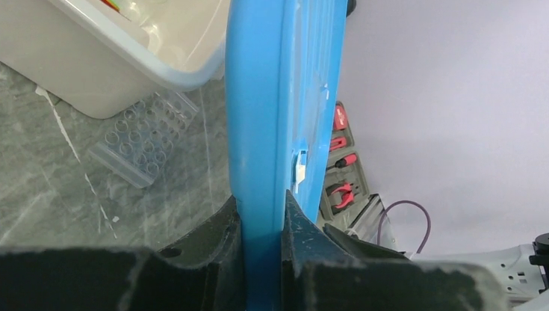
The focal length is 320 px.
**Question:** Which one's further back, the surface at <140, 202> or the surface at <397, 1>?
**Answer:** The surface at <397, 1>

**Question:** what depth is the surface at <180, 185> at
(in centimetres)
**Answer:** ~45.0 cm

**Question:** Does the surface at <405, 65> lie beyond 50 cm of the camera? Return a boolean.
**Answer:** True

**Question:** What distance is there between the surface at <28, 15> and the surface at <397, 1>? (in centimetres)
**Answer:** ~69.6 cm

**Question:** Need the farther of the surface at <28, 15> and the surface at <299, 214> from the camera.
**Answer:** The surface at <28, 15>

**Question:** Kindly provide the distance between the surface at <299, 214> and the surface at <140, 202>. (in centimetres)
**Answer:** ~34.5 cm

